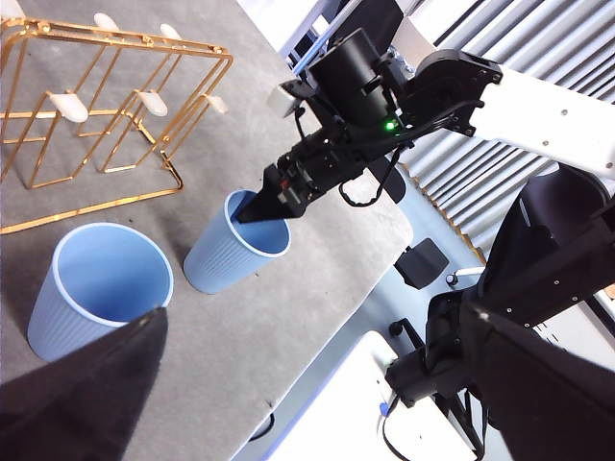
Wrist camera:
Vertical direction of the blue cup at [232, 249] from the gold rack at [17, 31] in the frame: down
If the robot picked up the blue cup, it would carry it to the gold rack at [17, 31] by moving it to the left in the frame.
